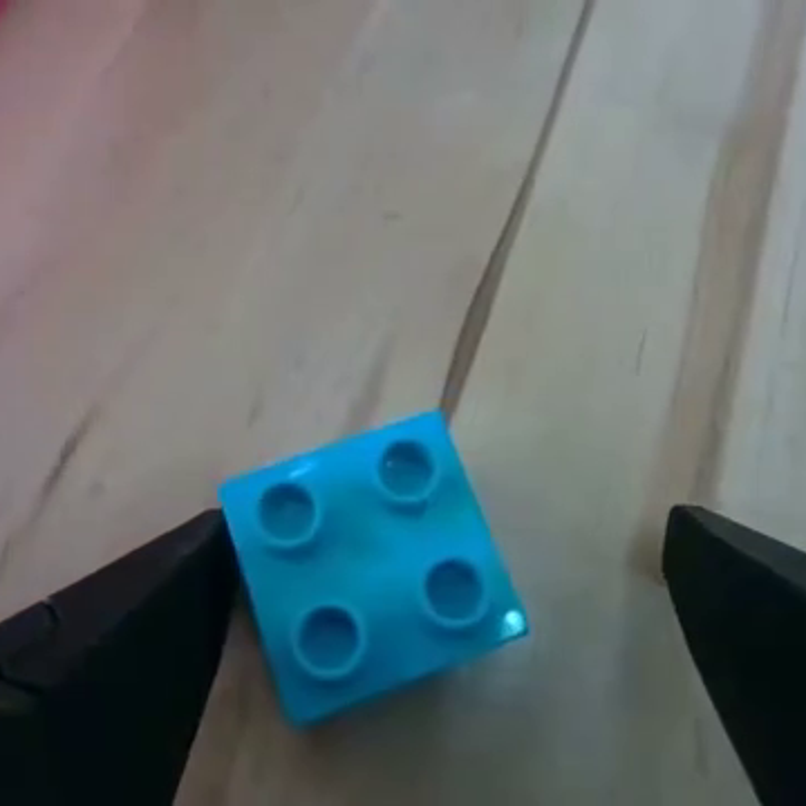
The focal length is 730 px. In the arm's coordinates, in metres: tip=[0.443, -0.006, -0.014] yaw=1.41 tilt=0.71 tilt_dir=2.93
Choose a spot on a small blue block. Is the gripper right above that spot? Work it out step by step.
Small blue block: pixel (372, 567)
Spot straight below the gripper: (455, 536)
Offset right in the picture ≈ -0.013 m
Offset up in the picture ≈ -0.007 m
Picture right, in the arm's axes = (cos(yaw), sin(yaw)) = (cos(1.41), sin(1.41)) = (0.160, 0.987)
Picture up, in the arm's axes = (-sin(yaw), cos(yaw)) = (-0.987, 0.160)
Move = offset right × picture right + offset up × picture up = -0.013 × (0.160, 0.987) + (-0.007) × (-0.987, 0.160) = (0.005, -0.014) m
New position = tip + move = (0.443, -0.006) + (0.005, -0.014) = (0.448, -0.020) m
Distance to move = √(0.005² + (-0.014)²) = 0.015 m
Lined up (within 0.02 m)? 0.015 < 0.02, so yes
